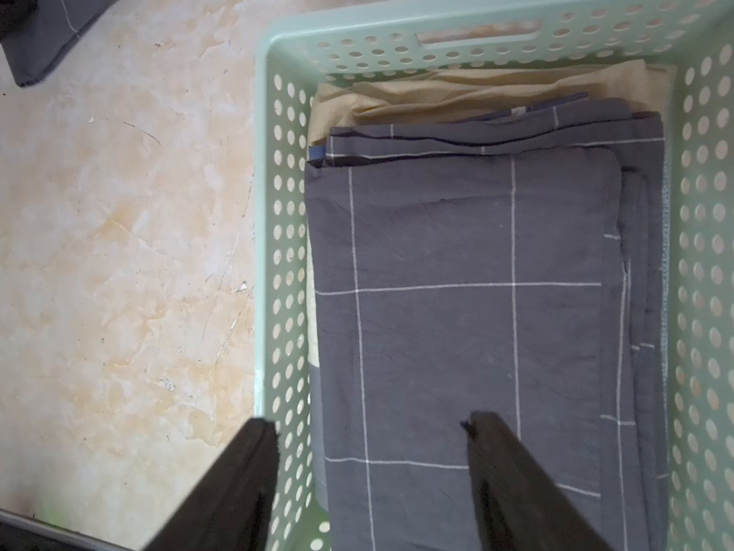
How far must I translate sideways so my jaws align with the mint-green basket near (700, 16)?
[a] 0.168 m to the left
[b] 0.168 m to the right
b
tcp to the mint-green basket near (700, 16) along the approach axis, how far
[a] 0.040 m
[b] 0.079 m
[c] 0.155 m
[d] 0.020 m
c
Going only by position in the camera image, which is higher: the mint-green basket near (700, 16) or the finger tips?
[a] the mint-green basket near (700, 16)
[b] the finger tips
a
